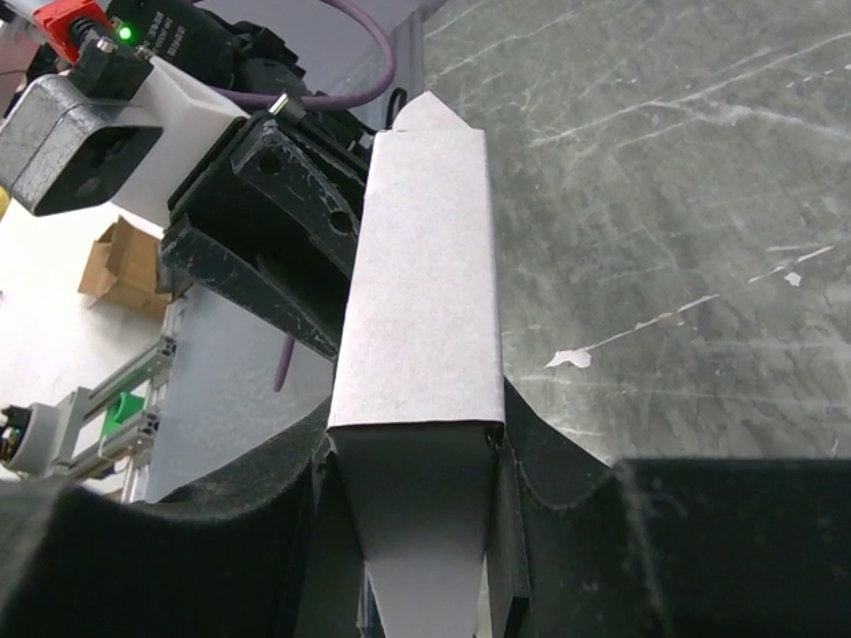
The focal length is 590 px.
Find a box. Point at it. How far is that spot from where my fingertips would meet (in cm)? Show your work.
Where the fingertips would meet: at (431, 382), depth ≈ 14.9 cm
Box: at (119, 276), depth ≈ 251.9 cm
Ahead = object depth - fingertip depth = 251.9 - 14.9 = 237.0 cm
Right of the fingertips ≈ -142.7 cm
Down from the fingertips ≈ -15.0 cm
Distance = sqrt(ahead^2 + right^2 + down^2) = sqrt(237.0^2 + (-142.7)^2 + (-15.0)^2) = 277.1 cm
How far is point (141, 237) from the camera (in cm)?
267.8
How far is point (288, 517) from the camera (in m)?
0.063
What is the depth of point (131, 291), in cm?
257.1
